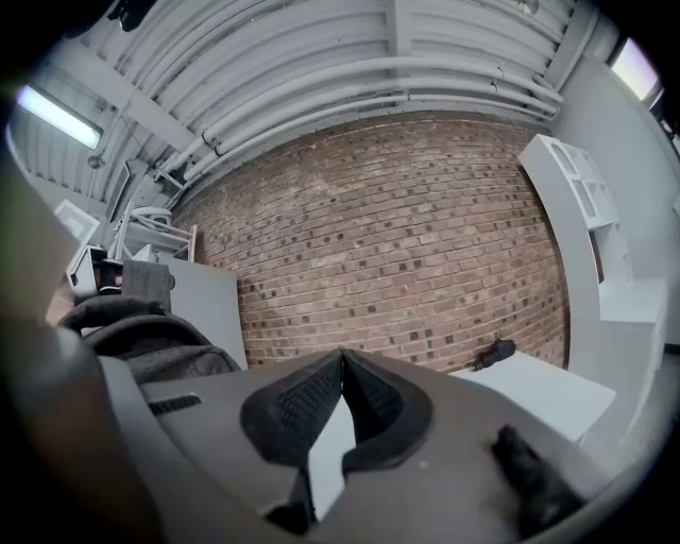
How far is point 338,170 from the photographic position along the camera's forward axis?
942mm

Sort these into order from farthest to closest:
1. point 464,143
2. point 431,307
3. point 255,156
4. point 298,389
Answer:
point 255,156 > point 464,143 > point 431,307 > point 298,389

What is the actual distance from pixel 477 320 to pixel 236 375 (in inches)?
38.61

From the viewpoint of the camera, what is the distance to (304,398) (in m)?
0.07

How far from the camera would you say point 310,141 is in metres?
1.04

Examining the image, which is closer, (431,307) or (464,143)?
(431,307)

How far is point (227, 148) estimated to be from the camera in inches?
36.56

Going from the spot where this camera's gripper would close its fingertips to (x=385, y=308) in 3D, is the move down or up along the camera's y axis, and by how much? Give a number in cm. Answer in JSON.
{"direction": "down", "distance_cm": 12.8}

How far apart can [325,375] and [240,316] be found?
112.1cm

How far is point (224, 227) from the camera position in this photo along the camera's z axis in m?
1.09

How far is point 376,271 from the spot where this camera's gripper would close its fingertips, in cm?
72.8

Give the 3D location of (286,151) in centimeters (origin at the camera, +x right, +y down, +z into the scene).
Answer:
(-45.9, -97.5, 107.3)

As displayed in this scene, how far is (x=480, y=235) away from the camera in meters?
0.72

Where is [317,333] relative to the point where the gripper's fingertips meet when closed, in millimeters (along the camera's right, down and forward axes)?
(-135, 274, 723)

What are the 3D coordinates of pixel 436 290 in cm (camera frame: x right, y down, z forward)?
(46.4, 9.1, 73.8)

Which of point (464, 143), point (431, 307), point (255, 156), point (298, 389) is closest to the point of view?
point (298, 389)

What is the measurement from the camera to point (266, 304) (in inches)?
36.02

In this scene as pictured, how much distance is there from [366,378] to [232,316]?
1016 mm

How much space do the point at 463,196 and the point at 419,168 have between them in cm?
31.7

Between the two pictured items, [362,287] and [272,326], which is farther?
[272,326]

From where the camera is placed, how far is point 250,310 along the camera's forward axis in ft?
3.07

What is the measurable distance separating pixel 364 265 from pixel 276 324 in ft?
2.02

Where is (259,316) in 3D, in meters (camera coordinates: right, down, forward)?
(-0.520, 0.271, 0.915)

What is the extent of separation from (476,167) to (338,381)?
1.34 meters

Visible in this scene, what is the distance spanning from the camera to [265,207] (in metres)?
1.02

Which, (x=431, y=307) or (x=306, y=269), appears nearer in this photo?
(x=431, y=307)

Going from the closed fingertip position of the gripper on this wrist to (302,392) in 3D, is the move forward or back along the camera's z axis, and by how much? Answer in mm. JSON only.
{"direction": "back", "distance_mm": 43}
